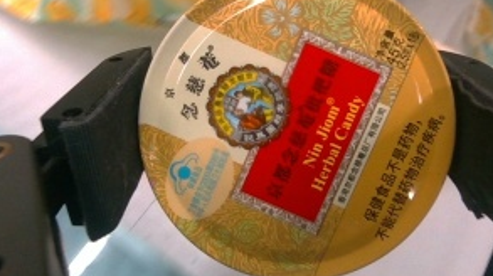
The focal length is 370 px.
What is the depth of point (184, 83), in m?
0.07
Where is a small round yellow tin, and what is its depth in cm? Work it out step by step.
Pixel: (296, 108)
Opposite edges: (140, 124), (453, 124)
Span in pixels = 453 - 140 = 313 px
True span ≈ 6.1 cm
Depth = focal length × true span / span in pixels = 370 × 6.1 / 313 = 7.2 cm
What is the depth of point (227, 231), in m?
0.07
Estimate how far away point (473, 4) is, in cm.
32.7
